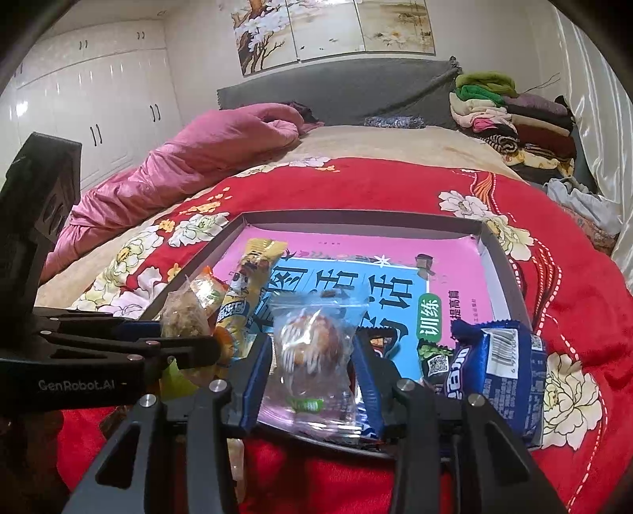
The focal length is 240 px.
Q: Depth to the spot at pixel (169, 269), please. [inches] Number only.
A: 10.9
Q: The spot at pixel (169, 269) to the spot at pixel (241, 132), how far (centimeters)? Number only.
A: 59.8
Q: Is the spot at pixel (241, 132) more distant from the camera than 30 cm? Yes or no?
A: Yes.
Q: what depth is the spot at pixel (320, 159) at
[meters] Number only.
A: 0.571
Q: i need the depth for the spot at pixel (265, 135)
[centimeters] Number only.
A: 73.7
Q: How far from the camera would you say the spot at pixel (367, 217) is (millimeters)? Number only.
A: 263
